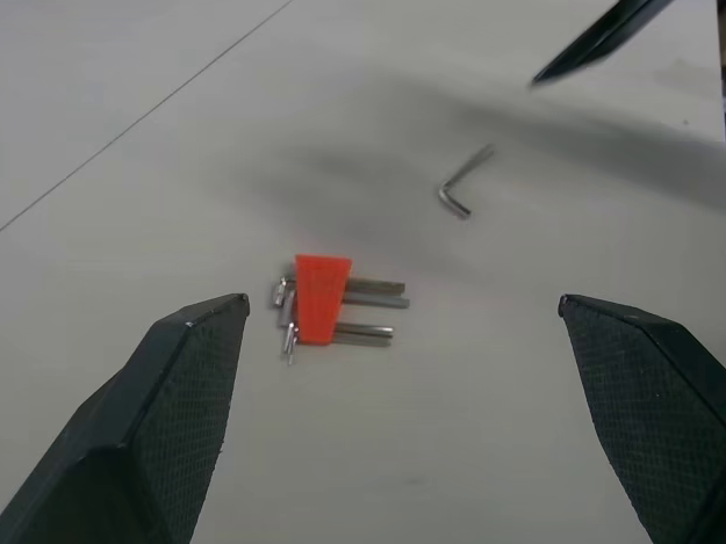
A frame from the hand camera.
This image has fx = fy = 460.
> Which is nearer in depth, the pale beige tabletop at x=339, y=167 or the point at x=394, y=333?
point at x=394, y=333
> What's the length of the vector from the pale beige tabletop at x=339, y=167 to the point at x=411, y=357 (mm)? A rough figure will do. Just the number.
132
> Quick one: depth of the point at x=371, y=275 (mm)? A rough figure will do. Just the number.
238
> If I'm looking through this camera, how far away is the point at x=62, y=165 (mm)? A rough figure will do. Just the number.
269
> In this picture, how far from the camera is the point at x=412, y=469 (mm)? A rough figure will do. Just the number.
167
> Looking at this photo, what's the depth of the point at x=210, y=445 (mm)? A rough figure will do. Just the number.
79
> Range to the point at x=208, y=415 (mm)? A rough figure will do. Just the number.
78
> Estimate how far from the lens the point at x=411, y=357 is. I need it in mm. A rough figure will do. Just the number.
211
